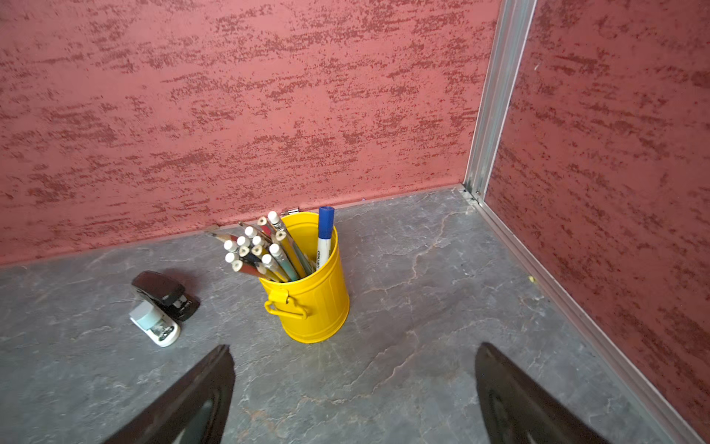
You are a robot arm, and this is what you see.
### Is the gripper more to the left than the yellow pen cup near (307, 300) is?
Nope.

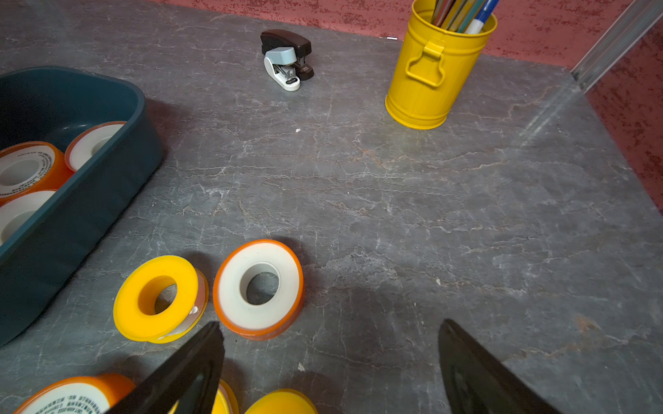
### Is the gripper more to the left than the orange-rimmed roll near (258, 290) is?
Nope.

